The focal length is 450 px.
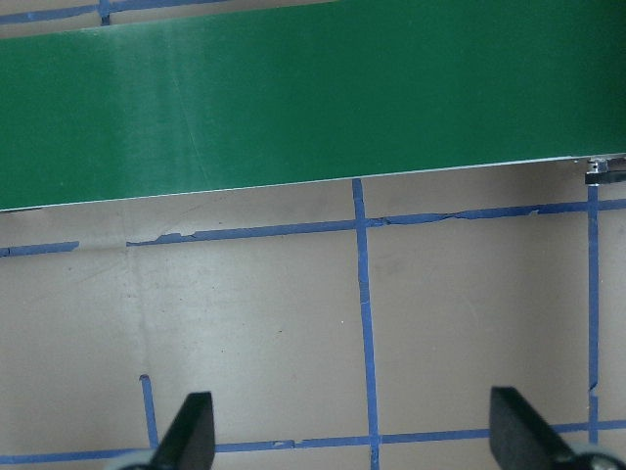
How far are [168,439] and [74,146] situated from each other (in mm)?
364

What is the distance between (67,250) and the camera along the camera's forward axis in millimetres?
488

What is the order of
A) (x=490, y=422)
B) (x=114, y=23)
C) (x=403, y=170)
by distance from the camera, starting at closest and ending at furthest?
(x=490, y=422), (x=403, y=170), (x=114, y=23)

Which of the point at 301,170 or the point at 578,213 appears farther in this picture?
the point at 578,213

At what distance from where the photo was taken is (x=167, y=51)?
396 millimetres

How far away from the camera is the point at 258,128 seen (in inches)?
15.68

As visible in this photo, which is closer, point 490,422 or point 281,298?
point 490,422

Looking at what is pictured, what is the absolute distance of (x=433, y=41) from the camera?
15.12 inches

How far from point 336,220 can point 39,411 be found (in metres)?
0.40

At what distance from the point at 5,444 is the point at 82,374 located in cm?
13.0

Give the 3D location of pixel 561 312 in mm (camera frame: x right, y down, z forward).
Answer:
(260, 82, 478)

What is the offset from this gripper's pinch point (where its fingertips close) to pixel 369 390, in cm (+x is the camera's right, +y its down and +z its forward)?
(4.7, 11.1, 33.5)

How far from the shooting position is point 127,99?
40.2 cm

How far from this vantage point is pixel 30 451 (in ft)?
1.70

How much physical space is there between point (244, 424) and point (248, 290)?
0.15m

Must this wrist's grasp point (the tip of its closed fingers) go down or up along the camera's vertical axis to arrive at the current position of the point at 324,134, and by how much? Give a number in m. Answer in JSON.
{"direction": "up", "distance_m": 0.145}

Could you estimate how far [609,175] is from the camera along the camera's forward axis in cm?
41.7

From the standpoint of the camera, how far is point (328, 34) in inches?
15.28

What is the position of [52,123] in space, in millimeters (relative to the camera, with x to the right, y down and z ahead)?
(-234, -99, 405)

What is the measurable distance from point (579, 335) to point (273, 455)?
35.6 centimetres

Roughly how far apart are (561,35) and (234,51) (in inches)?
10.92

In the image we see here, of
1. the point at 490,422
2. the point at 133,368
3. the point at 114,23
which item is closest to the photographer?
the point at 490,422

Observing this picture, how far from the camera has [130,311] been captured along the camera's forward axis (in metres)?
0.49

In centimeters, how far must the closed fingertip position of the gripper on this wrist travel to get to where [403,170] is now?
26.8

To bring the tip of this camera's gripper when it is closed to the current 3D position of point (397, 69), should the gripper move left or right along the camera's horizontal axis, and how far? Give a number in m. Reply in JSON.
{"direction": "right", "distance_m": 0.059}

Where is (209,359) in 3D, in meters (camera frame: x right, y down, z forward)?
(-0.115, 0.136, 0.497)

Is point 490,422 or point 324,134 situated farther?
point 324,134
